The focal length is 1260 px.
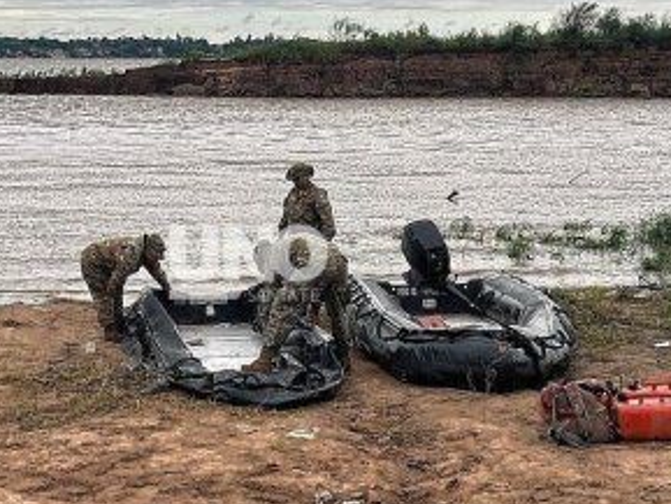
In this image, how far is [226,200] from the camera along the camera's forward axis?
23191 mm

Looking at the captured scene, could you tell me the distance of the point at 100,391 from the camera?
9553 mm

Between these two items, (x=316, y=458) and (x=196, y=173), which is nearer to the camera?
(x=316, y=458)

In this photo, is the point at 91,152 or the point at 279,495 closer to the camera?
the point at 279,495

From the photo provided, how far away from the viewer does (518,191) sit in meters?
25.6

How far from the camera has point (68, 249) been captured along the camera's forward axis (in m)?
17.5

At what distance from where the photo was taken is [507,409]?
9.09 meters

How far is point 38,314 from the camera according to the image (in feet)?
42.2

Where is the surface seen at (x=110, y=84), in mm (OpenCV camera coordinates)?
(-13068, -9711, 72297)

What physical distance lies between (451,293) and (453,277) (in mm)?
399

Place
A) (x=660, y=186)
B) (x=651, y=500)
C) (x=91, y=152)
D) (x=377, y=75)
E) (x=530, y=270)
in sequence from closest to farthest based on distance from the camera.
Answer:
(x=651, y=500) < (x=530, y=270) < (x=660, y=186) < (x=91, y=152) < (x=377, y=75)

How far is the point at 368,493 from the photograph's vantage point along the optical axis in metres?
7.41

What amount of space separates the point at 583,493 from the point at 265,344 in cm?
338

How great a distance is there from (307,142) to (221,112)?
54.1 ft

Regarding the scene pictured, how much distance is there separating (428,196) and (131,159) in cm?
1009

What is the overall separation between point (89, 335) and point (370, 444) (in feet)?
14.3

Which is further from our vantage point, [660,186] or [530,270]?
[660,186]

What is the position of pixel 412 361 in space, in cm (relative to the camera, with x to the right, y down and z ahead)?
(60, 85, 989)

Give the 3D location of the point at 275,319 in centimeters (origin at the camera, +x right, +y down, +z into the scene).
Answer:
(-48, 53, 995)

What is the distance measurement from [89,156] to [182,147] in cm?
392

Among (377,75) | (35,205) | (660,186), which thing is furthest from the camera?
(377,75)

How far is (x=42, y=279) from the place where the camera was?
15.4m

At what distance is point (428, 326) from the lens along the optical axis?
36.1ft
